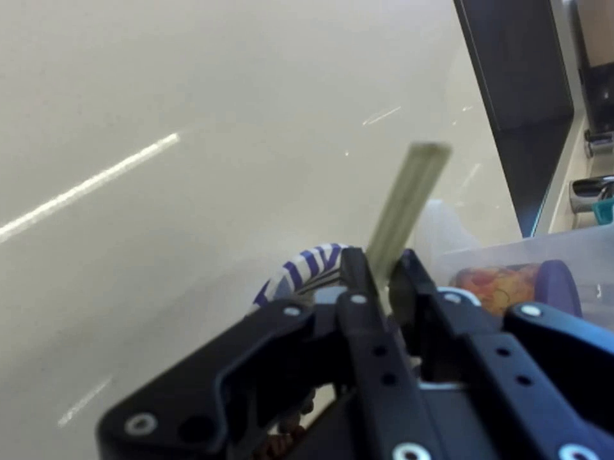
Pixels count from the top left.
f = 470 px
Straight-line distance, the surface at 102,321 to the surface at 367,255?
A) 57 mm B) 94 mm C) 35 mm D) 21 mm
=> B
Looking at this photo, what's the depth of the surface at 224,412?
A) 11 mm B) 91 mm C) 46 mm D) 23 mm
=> B
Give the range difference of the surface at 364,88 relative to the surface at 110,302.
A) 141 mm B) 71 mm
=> A
